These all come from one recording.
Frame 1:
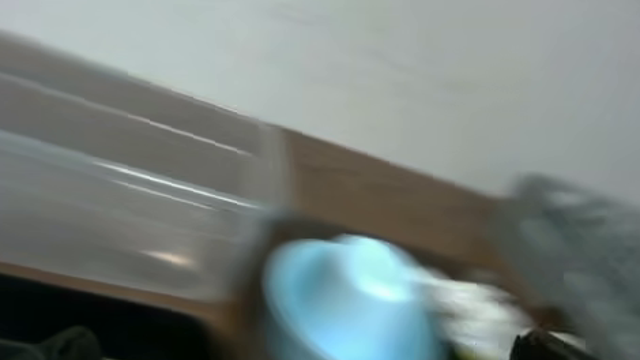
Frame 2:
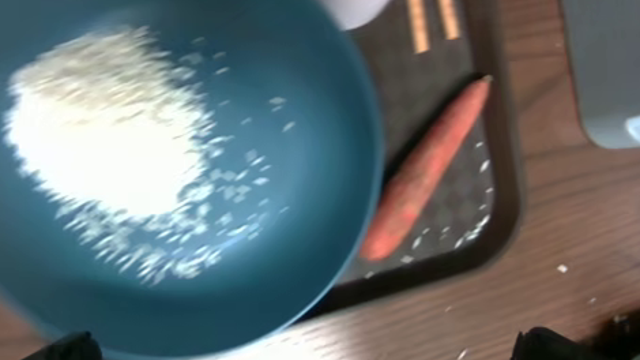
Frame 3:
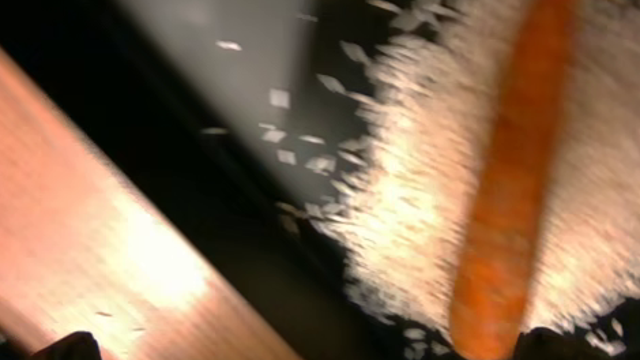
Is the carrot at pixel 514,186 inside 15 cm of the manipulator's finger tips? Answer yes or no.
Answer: Yes.
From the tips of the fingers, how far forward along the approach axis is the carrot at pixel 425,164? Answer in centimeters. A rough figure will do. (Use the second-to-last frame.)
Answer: 17
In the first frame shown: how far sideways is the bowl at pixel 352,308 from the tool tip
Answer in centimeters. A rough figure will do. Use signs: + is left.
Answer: -3
